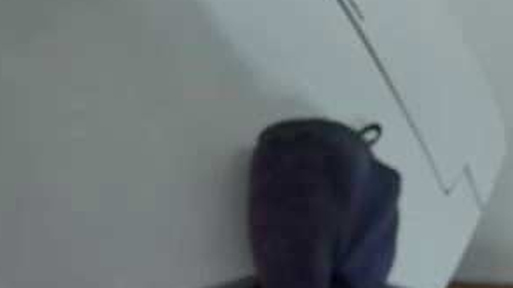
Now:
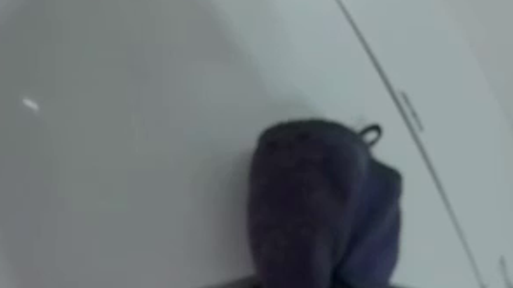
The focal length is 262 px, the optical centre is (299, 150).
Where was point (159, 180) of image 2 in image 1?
[86, 19]
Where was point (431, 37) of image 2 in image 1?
out of view
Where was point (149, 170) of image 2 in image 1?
[79, 11]
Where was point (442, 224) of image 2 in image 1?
[389, 109]
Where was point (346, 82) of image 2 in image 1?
out of view
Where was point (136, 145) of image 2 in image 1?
out of view
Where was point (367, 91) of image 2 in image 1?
out of view
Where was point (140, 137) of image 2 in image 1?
out of view
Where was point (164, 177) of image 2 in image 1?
[91, 17]
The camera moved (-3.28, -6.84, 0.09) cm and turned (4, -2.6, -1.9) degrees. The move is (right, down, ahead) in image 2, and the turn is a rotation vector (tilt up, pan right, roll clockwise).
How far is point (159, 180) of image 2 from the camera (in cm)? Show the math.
Same point in image 1: (86, 19)
Lens distortion: too large to triangulate
Estimated depth ≈ 10.1 cm
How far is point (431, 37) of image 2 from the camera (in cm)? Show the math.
Same point in image 1: out of view, so can't triangulate
Estimated depth ≈ 23.6 cm
